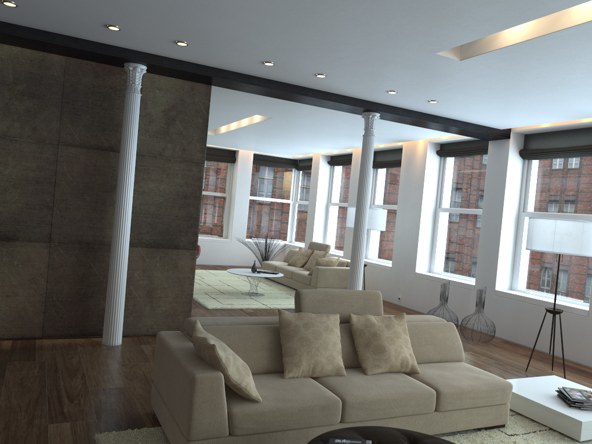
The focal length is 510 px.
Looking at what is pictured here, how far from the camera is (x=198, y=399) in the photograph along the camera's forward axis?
2860 millimetres

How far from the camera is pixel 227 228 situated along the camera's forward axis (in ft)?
44.5

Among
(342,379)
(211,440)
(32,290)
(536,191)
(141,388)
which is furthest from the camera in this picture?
(536,191)

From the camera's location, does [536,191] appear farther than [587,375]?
Yes

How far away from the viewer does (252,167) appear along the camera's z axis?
13.8 meters

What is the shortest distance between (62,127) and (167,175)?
116 centimetres

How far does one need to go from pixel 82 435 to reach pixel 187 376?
95 cm

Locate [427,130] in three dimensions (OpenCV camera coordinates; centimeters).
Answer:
(205, -143, 804)

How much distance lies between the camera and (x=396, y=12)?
3600mm

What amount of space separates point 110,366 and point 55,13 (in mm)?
3072

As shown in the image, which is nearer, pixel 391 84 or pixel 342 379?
pixel 342 379

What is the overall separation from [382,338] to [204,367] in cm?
153

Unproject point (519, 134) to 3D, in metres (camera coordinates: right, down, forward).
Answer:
(3.30, -1.29, 7.58)

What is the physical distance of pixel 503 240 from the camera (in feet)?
24.8

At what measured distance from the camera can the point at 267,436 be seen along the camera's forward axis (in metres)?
3.07

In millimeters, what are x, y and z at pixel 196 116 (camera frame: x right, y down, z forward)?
(-1129, -1198, 5855)

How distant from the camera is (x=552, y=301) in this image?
677cm

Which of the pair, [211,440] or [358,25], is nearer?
[211,440]

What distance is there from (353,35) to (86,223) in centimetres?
332

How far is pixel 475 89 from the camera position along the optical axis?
540 cm

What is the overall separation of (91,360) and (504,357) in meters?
4.73

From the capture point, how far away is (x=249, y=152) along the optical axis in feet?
43.9

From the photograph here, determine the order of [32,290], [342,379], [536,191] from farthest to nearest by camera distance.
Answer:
[536,191] → [32,290] → [342,379]
